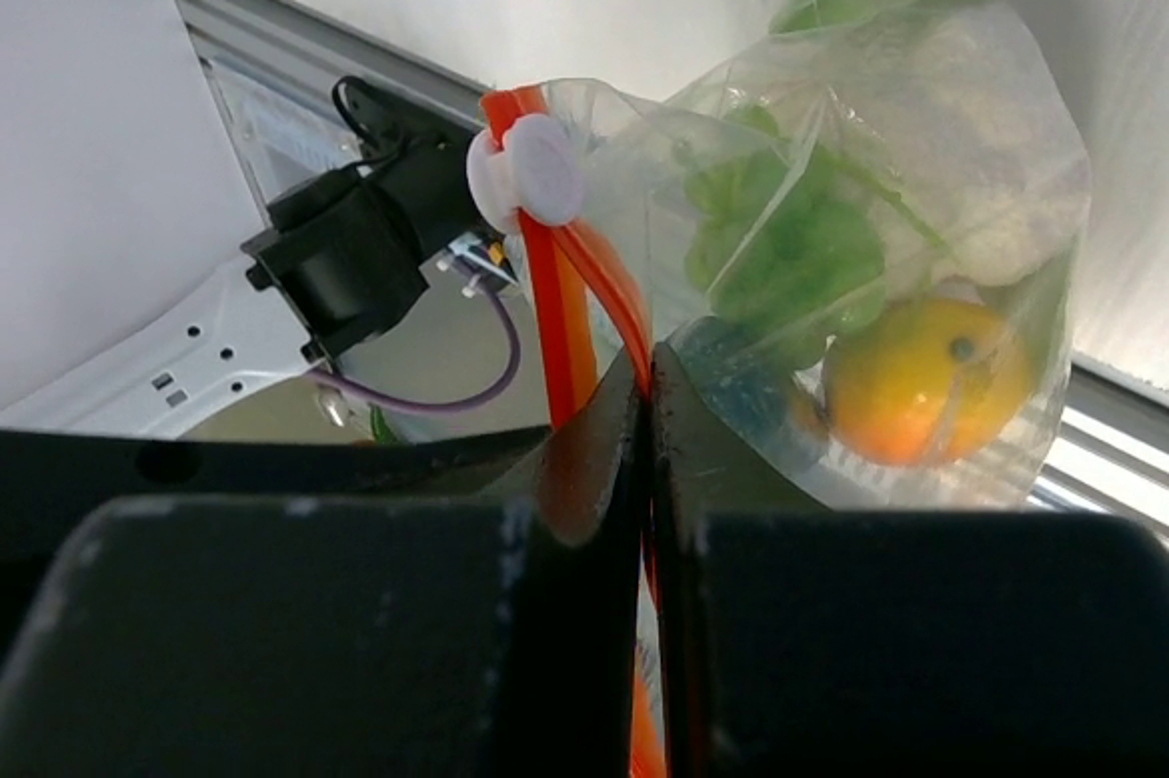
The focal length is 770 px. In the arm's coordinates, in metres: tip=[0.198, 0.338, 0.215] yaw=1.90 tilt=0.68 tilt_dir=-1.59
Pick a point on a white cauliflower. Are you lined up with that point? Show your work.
White cauliflower: at (963, 217)
Spot straight below the gripper: (939, 69)
Offset right in the image: about 0.025 m
Offset up in the image: about -0.044 m
Image right, in the arm's axes = (cos(yaw), sin(yaw)) = (cos(1.90), sin(1.90)) = (-0.323, 0.946)
Image up, in the arm's axes = (-sin(yaw), cos(yaw)) = (-0.946, -0.323)
Move = offset right * image right + offset up * image up = 0.025 * (-0.323, 0.946) + (-0.044) * (-0.946, -0.323) = (0.034, 0.038) m
Target = tip + move = (0.198, 0.338) + (0.034, 0.038) = (0.232, 0.376) m
Length of the move = sqrt(0.034^2 + 0.038^2) = 0.051 m
Lined up (within 0.02 m)? 0.051 >= 0.02, so no
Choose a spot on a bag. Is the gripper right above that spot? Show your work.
Bag: at (1001, 121)
Spot straight below the gripper: (939, 69)
Offset right in the image: about 0.025 m
Offset up in the image: about -0.014 m
Image right, in the arm's axes = (cos(yaw), sin(yaw)) = (cos(1.90), sin(1.90)) = (-0.323, 0.946)
Image up, in the arm's axes = (-sin(yaw), cos(yaw)) = (-0.946, -0.323)
Move = offset right * image right + offset up * image up = 0.025 * (-0.323, 0.946) + (-0.014) * (-0.946, -0.323) = (0.005, 0.028) m
Target = tip + move = (0.198, 0.338) + (0.005, 0.028) = (0.203, 0.366) m
Length of the move = sqrt(0.005^2 + 0.028^2) = 0.028 m
Lined up (within 0.02 m)? 0.028 >= 0.02, so no
